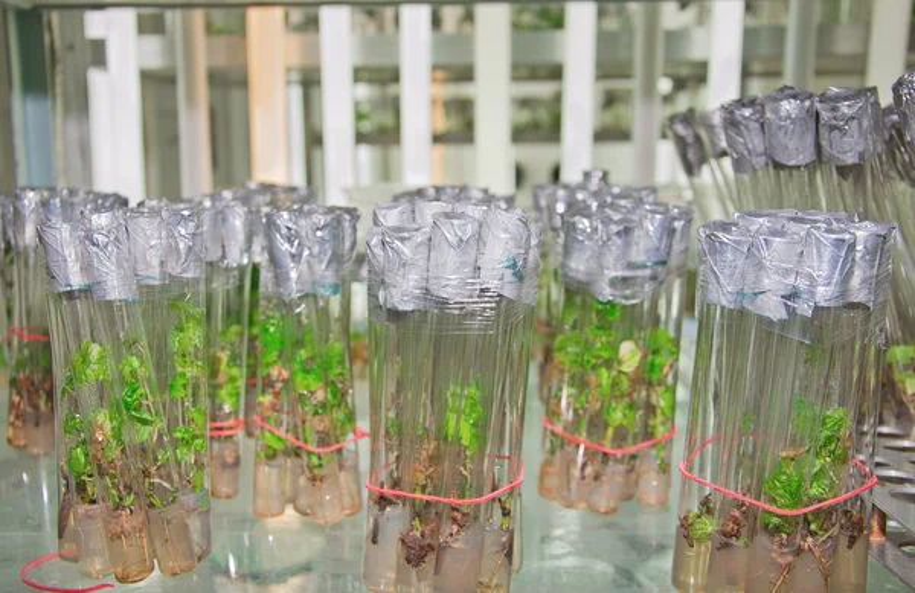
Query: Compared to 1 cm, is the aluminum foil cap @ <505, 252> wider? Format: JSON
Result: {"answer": true}
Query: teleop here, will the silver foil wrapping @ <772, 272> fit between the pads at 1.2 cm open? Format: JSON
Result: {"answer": false}
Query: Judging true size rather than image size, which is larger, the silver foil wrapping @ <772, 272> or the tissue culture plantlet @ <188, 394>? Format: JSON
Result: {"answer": "tissue culture plantlet"}
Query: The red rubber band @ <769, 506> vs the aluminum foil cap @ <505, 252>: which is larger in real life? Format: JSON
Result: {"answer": "red rubber band"}
